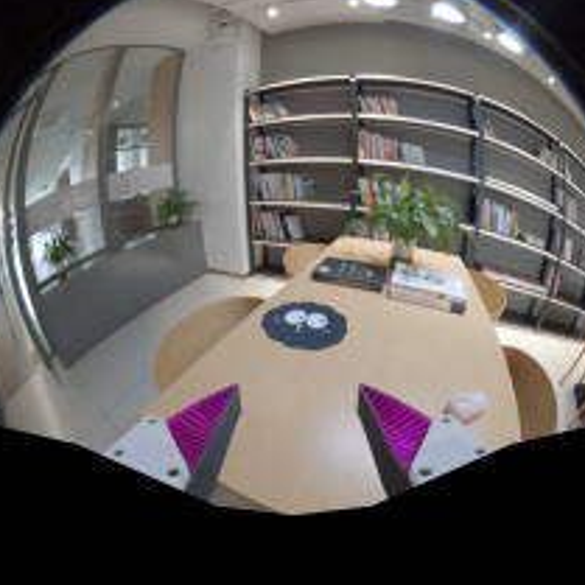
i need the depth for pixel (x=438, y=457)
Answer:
6.3 centimetres.
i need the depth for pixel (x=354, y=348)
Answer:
52.3 centimetres.
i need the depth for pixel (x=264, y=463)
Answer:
29.3 centimetres.
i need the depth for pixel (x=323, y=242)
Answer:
244.8 centimetres.
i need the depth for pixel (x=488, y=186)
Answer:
136.8 centimetres.
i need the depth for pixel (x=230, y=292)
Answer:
246.9 centimetres.
